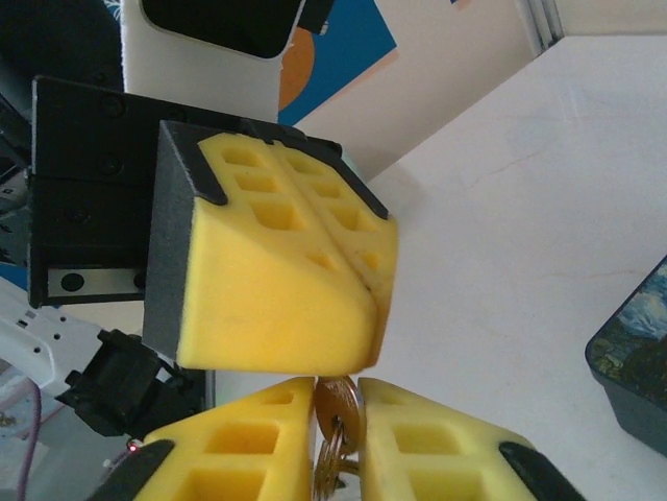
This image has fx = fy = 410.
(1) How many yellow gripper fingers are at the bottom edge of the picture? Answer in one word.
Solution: Two
(2) How far is the point at (338, 409) away from point (311, 307)? Round it. Say it as you would aloud.
Solution: Three centimetres.
(3) Estimate how far from the lens the point at (338, 409) is. Round it. Say it as you would aloud.
Solution: Eight centimetres.
(4) What's the z-distance of point (565, 403) from the camera? Round it. Say it as you would aloud.
Solution: Twenty-seven centimetres.
(5) What's the z-distance of point (100, 389) from the camera? Round it. Say it as you would aloud.
Solution: Thirty-nine centimetres.
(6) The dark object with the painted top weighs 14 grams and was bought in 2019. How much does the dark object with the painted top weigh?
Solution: It weighs 14 grams.
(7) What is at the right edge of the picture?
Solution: It is a dark box-like object with rounded corners and a blue and green picture on top.
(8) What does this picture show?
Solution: Yellow-fingered robot grippers meet above a white surface, with a small shiny metal object held between two of the fingers.
